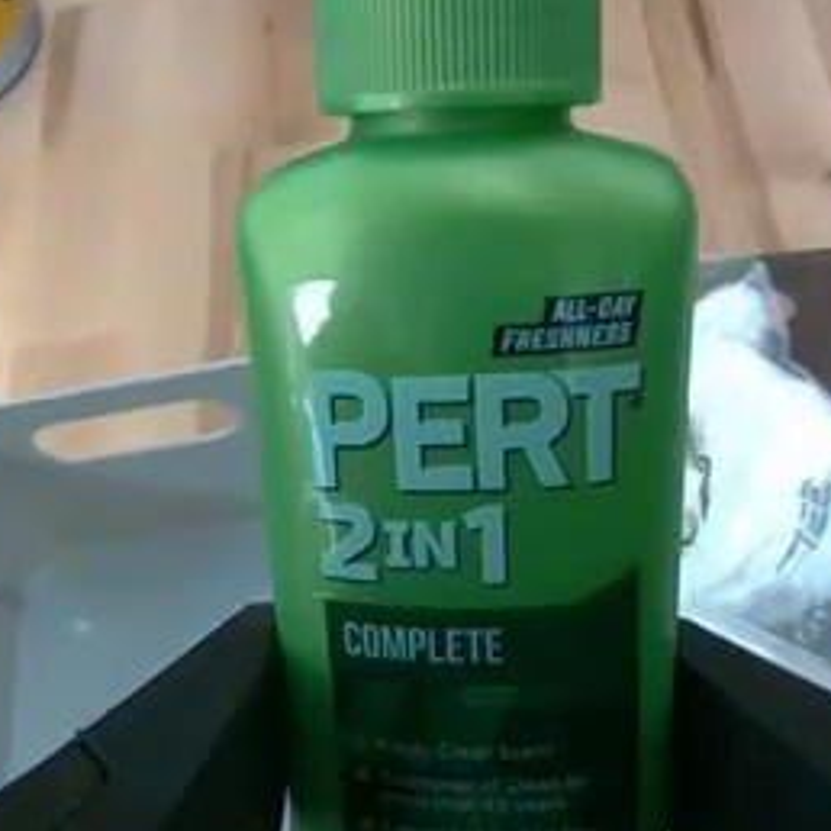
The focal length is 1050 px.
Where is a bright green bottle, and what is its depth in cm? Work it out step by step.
Position in the image: (462, 497)
Edge pixels: (262, 455), (684, 455)
Size in the image = 684 - 262 = 422 px
Physical size ≈ 3.5 cm
Depth = focal length × physical size / size in the image = 1050 × 3.5 / 422 = 8.7 cm
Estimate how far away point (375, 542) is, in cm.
8.4
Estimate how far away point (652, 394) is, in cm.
8.2
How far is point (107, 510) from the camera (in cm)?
32.0
